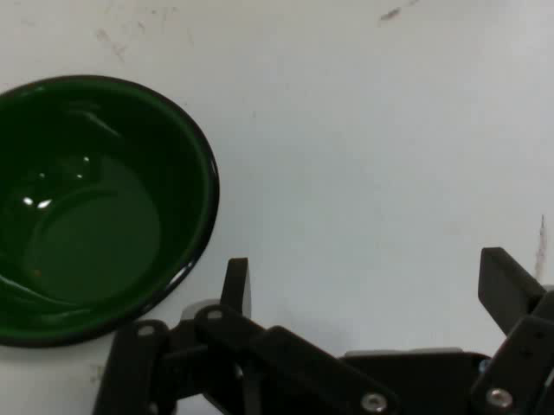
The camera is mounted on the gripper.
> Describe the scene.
A shiny green bowl with a dark rim sits at the left on a white, slightly scuffed surface, and it looks empty. The open black jaws of a gripper reach in from the bottom edge. The rest of the surface is mostly bare.
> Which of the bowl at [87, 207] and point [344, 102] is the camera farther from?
Point [344, 102].
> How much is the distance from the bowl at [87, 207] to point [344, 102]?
16.2 centimetres.
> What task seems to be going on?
Possibly reaching for a bowl
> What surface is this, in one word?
Table
